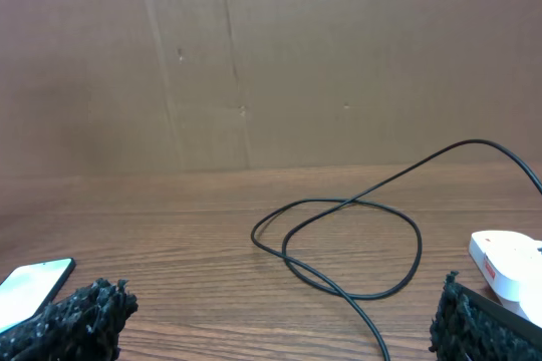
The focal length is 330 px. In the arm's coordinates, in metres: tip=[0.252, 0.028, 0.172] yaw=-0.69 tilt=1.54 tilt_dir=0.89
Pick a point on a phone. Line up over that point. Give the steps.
Phone: pixel (28, 290)
Where the gripper would land: below the image
Offset right in the image: about -0.316 m
Offset up in the image: about 0.206 m
Image right, in the arm's axes = (cos(yaw), sin(yaw)) = (cos(-0.69), sin(-0.69)) = (0.771, -0.637)
Image up, in the arm's axes = (-sin(yaw), cos(yaw)) = (0.637, 0.771)
Move = offset right * image right + offset up * image up = -0.316 * (0.771, -0.637) + 0.206 * (0.637, 0.771) = (-0.112, 0.360) m
Goal = tip + move = (0.252, 0.028) + (-0.112, 0.360) = (0.140, 0.388) m
Distance to move = sqrt((-0.112)^2 + 0.360^2) = 0.377 m
Lined up to begin with (within 0.02 m)? 0.377 >= 0.02, so no
